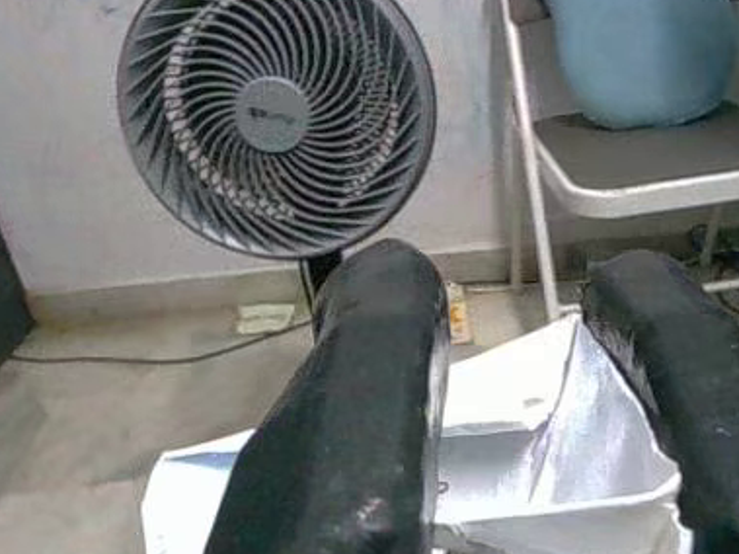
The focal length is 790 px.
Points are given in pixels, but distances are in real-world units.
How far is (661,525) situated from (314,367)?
0.033m

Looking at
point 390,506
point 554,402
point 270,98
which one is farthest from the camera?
point 270,98

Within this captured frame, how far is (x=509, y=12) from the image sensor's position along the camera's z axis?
3.908ft

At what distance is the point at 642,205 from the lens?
1.017 meters

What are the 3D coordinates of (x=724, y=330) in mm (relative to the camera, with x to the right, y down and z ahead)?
(35, 5, 76)

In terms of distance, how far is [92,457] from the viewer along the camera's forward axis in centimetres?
128.3

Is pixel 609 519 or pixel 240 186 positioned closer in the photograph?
pixel 609 519

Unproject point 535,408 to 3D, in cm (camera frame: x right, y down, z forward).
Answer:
(1.9, 1.5, 9.2)

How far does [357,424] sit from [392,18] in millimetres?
593

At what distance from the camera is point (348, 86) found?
645 millimetres

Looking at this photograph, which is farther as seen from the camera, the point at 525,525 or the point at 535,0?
the point at 535,0

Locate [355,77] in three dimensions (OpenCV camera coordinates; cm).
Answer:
(-1.1, -16.2, 64.2)

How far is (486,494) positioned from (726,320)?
34 mm

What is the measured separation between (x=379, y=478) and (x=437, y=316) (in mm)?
27

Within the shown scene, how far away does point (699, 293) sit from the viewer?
0.275ft

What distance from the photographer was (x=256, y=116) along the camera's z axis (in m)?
0.654

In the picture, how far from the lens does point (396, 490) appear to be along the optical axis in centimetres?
6.0

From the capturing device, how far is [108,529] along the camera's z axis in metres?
1.155

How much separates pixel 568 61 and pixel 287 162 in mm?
683

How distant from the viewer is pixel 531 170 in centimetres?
117.6

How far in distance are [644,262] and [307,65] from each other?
0.579 m

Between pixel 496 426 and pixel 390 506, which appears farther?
pixel 496 426

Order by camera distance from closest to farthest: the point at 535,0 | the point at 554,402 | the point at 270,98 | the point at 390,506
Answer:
the point at 390,506 → the point at 554,402 → the point at 270,98 → the point at 535,0
